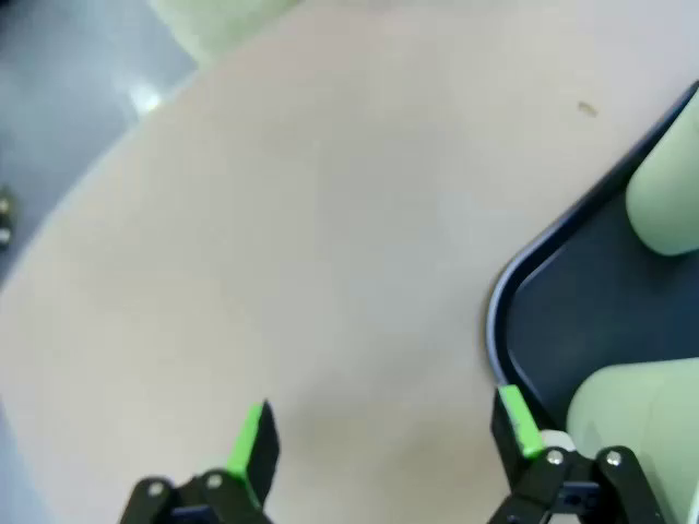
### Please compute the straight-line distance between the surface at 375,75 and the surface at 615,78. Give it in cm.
19.1

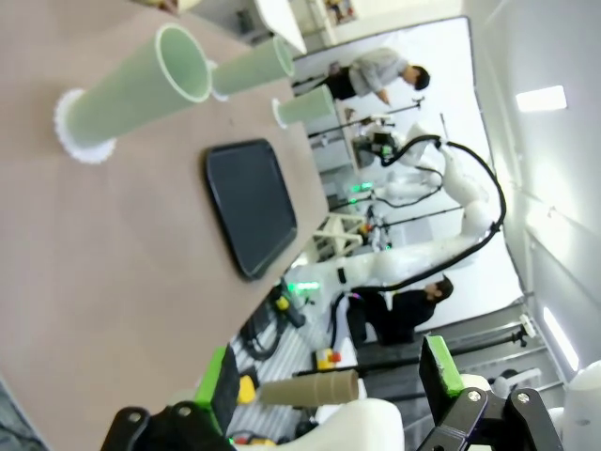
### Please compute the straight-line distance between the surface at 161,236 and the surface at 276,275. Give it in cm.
35.3

